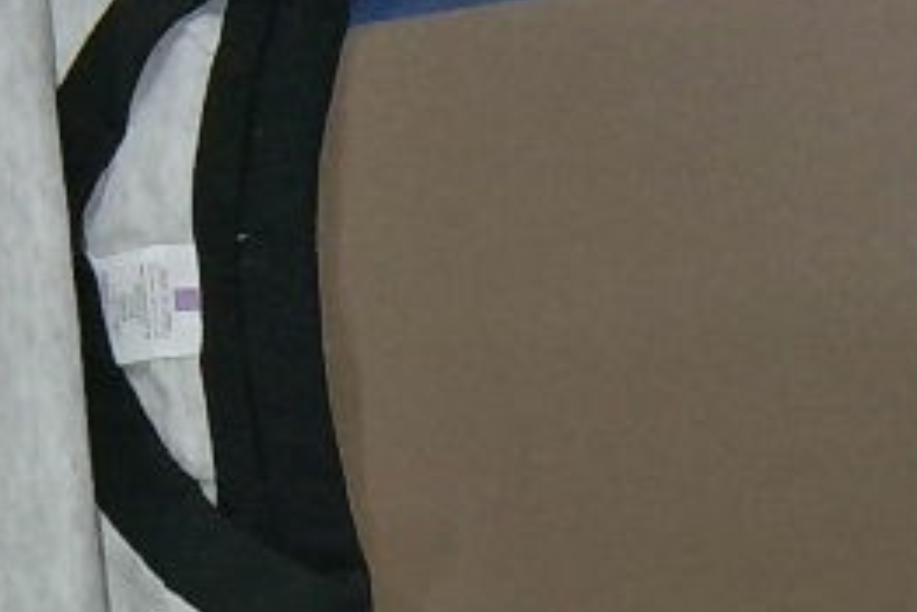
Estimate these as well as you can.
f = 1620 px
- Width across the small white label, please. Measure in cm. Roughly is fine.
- 2 centimeters
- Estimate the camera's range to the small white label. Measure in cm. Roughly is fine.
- 36 centimeters
